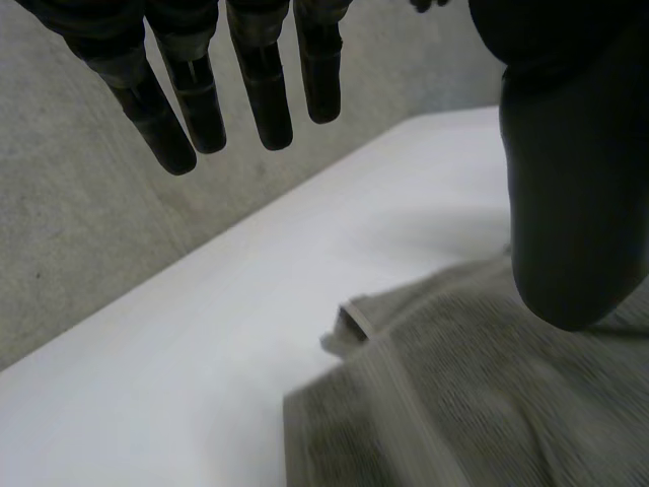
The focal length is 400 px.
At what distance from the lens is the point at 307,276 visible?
0.494 meters

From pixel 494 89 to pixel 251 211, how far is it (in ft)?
2.858

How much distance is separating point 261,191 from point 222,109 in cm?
17.2

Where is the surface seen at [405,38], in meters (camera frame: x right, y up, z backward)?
(0.194, 0.509, -0.963)

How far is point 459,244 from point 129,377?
400 mm

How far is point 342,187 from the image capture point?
0.739m

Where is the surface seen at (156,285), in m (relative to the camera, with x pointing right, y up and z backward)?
(-0.284, -0.065, -0.667)

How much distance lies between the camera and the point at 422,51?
1.004 metres

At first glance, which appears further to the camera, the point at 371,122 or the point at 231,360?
the point at 371,122

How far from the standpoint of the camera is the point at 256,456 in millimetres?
290

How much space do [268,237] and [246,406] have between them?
1.164 feet

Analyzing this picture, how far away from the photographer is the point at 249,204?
80.2cm

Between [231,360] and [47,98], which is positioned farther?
[47,98]

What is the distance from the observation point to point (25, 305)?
2.005 feet

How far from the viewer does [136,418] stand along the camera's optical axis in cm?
38.1

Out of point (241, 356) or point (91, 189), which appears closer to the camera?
point (241, 356)

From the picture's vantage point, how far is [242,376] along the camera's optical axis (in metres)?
0.374
